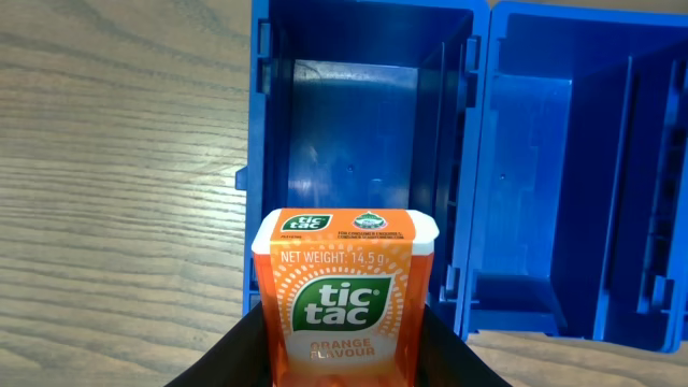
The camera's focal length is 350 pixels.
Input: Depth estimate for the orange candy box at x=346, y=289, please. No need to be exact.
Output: 7cm.
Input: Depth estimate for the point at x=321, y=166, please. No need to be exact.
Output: 23cm.
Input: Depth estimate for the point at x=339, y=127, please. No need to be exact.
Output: 23cm.
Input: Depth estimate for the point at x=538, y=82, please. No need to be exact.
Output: 23cm.
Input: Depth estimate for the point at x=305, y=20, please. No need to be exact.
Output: 17cm.
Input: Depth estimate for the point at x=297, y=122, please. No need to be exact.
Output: 23cm.
